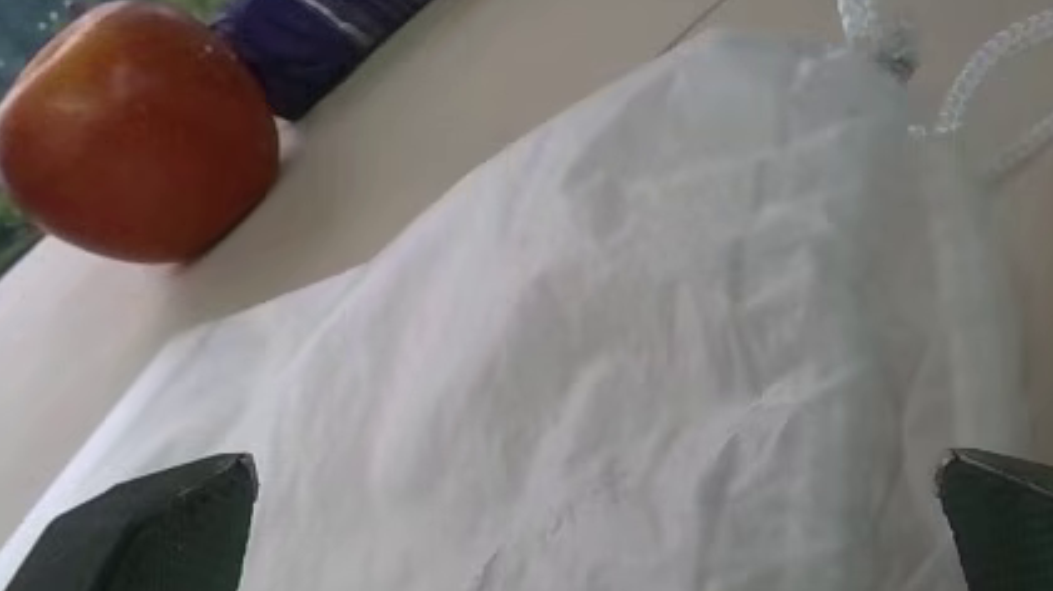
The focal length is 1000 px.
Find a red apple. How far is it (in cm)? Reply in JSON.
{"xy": [131, 136], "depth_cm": 31.7}
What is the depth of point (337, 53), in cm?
37.1
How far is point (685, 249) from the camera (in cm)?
12.4
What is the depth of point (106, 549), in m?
0.070
